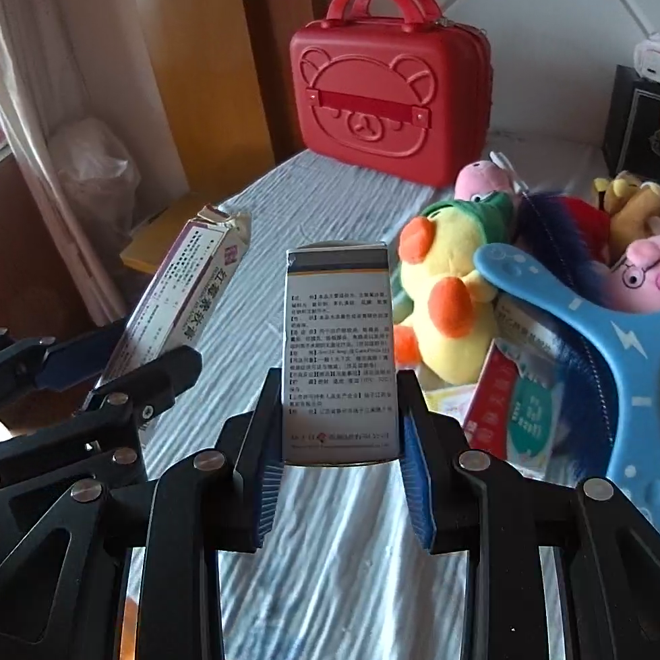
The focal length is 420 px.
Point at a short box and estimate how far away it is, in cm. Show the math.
Position in the image: (339, 346)
Endpoints: (338, 244), (342, 465)
Apparent size = √((342 − 338)² + (465 − 244)²) = 221 px
True size ≈ 5.8 cm
Depth = focal length × true size ÷ apparent size = 420 × 5.8 ÷ 221 = 11.0 cm
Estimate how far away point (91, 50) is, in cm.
104.4
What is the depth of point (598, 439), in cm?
22.6
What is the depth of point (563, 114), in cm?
67.3
